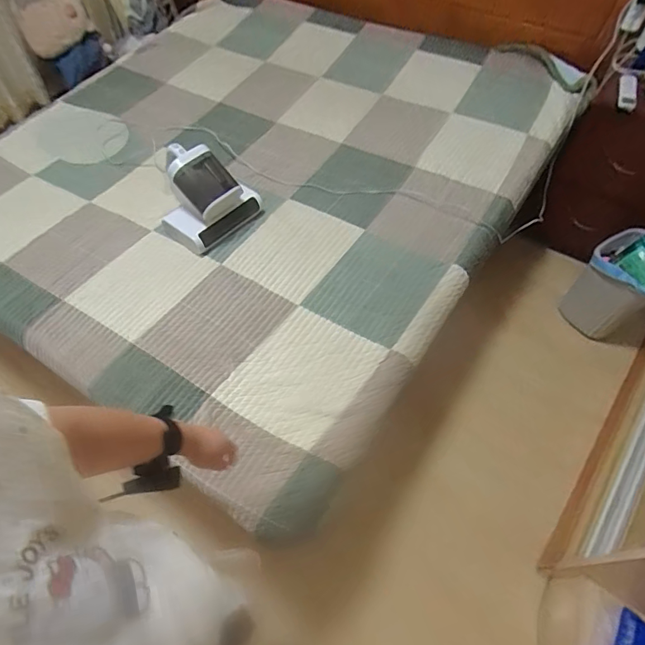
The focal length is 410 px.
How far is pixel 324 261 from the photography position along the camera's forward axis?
1226mm

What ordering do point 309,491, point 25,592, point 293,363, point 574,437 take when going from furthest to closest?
point 574,437 > point 293,363 > point 309,491 > point 25,592

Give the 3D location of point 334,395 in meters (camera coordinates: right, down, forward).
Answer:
(0.024, 0.175, 0.973)

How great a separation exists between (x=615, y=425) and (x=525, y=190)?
0.762 metres

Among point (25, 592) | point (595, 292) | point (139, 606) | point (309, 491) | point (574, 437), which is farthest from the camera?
point (595, 292)

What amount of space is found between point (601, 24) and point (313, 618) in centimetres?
221.6

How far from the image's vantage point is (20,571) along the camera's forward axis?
167mm

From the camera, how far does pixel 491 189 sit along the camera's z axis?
1.405m

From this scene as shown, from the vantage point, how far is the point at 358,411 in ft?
3.129

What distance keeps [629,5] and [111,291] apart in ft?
5.972

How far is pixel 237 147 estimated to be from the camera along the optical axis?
1.662m

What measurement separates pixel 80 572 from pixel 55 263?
3.829 ft

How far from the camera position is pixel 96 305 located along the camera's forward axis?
1.075 m

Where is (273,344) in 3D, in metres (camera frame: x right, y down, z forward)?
(-0.129, 0.060, 1.047)

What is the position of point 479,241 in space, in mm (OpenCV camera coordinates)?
(436, -223, 1273)

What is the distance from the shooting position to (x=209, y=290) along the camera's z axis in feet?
3.730

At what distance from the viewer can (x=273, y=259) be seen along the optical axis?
4.021 feet

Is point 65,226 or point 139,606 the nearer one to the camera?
point 139,606

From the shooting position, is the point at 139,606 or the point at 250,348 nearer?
the point at 139,606

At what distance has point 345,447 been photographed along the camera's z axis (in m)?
0.901

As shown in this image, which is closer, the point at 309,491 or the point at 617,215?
the point at 309,491

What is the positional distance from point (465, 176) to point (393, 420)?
833 mm

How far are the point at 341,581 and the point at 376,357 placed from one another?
2.550 ft
